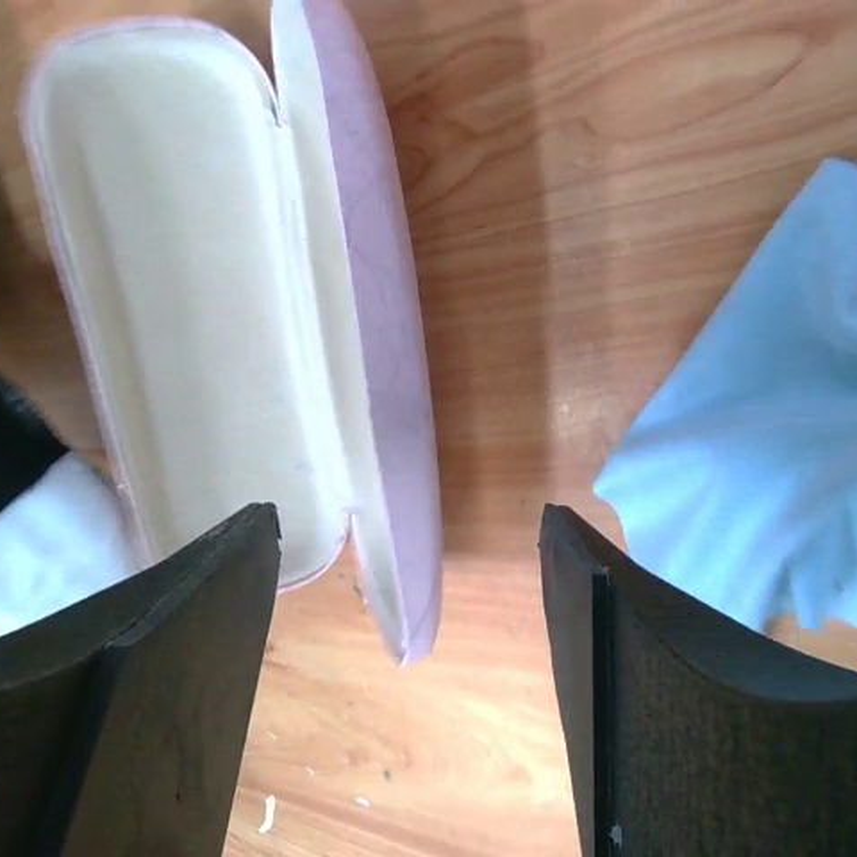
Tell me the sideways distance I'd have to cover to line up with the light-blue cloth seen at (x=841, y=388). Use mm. Right: 82 millimeters.
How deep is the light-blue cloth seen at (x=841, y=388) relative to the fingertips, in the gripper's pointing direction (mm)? Around 17 millimeters.
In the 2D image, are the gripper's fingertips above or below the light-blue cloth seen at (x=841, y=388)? Below.
